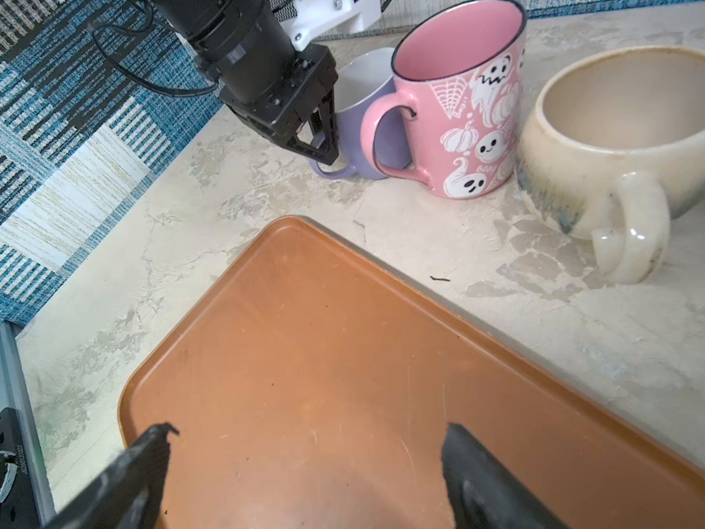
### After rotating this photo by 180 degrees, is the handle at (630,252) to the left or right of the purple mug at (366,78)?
Left

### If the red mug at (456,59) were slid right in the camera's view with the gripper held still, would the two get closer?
No

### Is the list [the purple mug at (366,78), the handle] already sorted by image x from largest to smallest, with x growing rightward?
No

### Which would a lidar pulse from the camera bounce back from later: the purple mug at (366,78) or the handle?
The purple mug

